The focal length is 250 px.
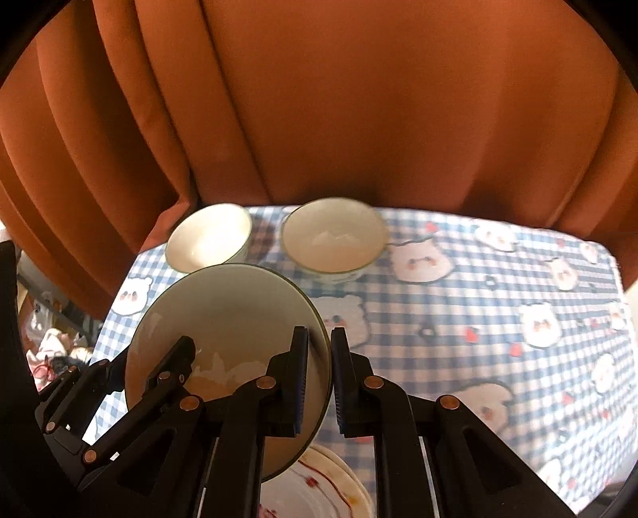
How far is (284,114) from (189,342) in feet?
0.981

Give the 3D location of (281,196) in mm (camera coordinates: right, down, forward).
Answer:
(-63, -136, 417)

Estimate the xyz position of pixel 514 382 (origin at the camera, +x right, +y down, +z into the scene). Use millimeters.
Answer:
(257, 142, 219)

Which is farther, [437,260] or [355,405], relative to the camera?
[437,260]

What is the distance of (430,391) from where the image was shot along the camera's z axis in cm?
23.5

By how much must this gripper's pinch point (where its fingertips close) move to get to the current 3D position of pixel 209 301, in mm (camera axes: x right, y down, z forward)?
(-68, -19, 13)

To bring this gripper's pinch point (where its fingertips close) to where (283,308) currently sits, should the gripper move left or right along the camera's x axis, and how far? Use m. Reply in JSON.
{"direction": "left", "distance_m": 0.019}

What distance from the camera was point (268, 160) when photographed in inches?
13.84

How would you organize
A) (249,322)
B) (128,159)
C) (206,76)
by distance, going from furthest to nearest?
(128,159)
(206,76)
(249,322)

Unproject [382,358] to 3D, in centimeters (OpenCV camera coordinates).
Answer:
(7.5, 9.8, 26.4)

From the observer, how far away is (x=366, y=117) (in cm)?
27.7

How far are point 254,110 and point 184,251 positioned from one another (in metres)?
0.222

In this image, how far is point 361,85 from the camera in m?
0.237

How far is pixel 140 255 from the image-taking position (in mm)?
391

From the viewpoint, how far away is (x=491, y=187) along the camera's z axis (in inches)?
13.06

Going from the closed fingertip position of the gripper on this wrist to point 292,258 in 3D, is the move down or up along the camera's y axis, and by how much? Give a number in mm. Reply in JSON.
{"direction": "up", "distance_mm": 53}

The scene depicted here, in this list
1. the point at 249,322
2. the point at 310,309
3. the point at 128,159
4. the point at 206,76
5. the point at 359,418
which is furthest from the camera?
the point at 128,159

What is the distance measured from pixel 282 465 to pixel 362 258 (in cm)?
25.3

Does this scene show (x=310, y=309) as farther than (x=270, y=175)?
No

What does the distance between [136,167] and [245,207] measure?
0.254m

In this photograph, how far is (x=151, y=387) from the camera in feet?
0.300

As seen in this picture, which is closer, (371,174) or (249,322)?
(249,322)

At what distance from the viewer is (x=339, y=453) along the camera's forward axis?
203 mm

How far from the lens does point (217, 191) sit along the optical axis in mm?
392

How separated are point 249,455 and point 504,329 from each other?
1.165 ft

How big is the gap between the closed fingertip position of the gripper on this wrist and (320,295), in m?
0.191

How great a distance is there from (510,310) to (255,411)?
0.375m
